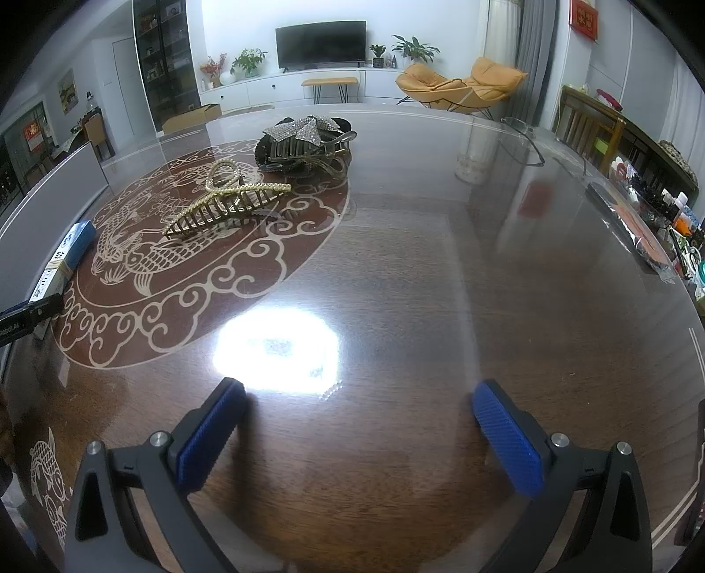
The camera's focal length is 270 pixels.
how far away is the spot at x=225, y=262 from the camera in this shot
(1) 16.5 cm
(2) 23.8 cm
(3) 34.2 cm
1
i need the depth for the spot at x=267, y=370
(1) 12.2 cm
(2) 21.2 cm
1
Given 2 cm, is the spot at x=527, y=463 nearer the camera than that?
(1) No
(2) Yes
1
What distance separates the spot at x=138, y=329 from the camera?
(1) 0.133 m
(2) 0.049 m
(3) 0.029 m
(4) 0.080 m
1
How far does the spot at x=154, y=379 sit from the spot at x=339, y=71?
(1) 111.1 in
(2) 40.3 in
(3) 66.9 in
1
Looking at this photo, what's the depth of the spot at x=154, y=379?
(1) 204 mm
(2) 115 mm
2
